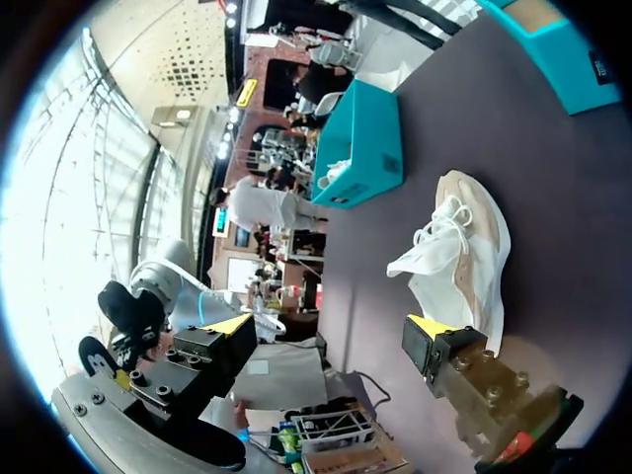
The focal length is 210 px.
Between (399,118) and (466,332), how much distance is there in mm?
575

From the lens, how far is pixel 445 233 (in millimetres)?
220

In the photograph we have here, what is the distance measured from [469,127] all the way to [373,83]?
1283 millimetres

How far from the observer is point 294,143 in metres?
4.36

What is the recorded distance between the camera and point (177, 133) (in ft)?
15.07

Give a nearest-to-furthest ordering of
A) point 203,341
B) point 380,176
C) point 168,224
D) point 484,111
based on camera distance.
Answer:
point 203,341
point 484,111
point 380,176
point 168,224

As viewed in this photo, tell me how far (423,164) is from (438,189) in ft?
0.49

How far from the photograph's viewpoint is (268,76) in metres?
4.52

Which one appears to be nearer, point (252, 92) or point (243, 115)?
point (252, 92)

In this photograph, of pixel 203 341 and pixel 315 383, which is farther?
pixel 315 383

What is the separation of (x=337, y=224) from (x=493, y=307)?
73.1 cm

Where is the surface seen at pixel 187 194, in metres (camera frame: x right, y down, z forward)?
(-4.589, -1.567, 5.388)

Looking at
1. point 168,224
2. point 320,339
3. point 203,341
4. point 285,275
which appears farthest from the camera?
point 168,224

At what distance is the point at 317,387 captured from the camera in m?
0.77

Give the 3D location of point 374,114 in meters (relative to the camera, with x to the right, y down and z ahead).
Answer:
(0.113, -0.329, 0.450)

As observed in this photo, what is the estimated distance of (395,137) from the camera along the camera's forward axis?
46.5 cm

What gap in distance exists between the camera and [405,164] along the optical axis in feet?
1.51

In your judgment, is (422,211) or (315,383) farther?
(315,383)

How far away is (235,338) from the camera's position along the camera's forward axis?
0.08m

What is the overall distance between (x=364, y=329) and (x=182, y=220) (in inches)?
281.29

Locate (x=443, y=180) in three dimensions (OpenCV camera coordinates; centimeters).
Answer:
(17.2, -9.5, 27.1)

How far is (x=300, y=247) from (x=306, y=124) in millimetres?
2779

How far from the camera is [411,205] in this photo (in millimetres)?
435
